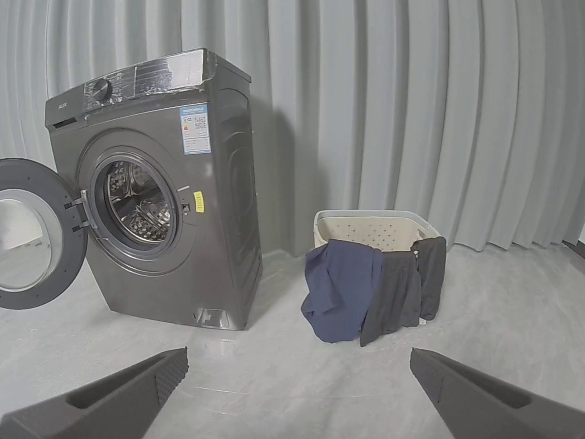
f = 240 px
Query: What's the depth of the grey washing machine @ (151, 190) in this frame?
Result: ~858 millimetres
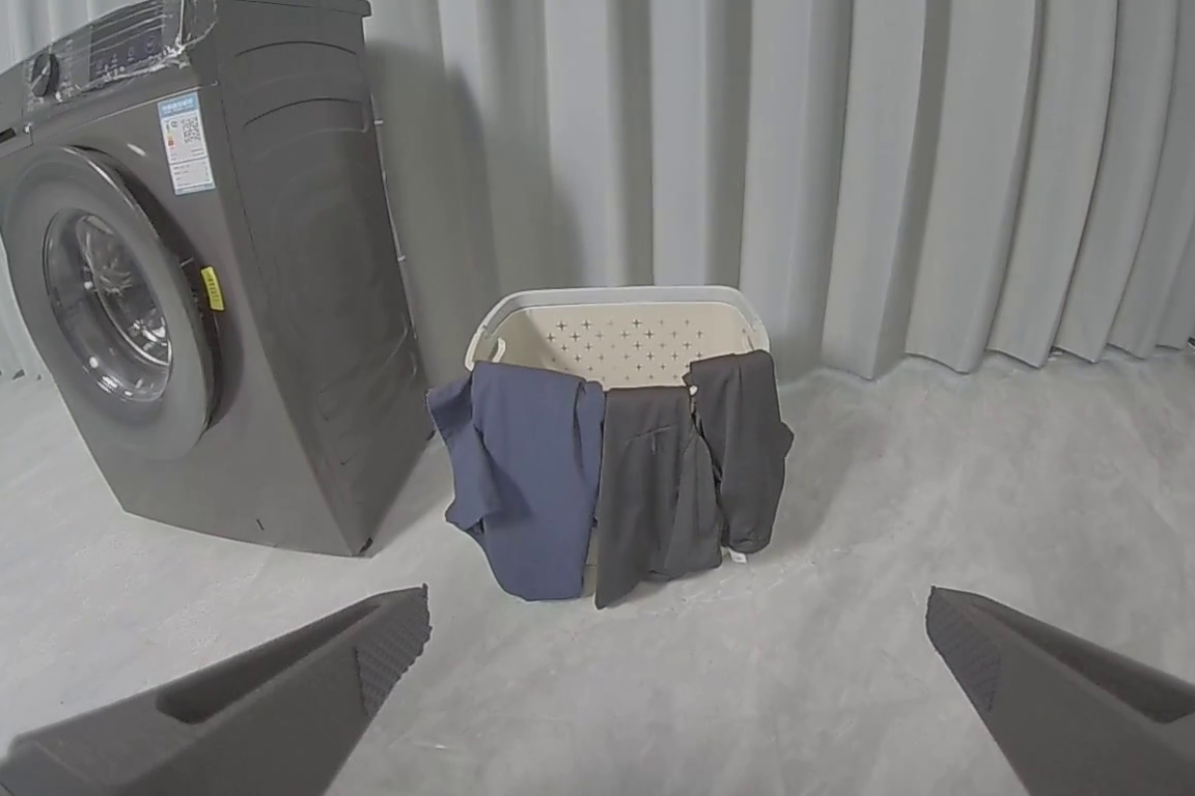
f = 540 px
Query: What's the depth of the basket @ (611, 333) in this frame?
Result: ~870 millimetres
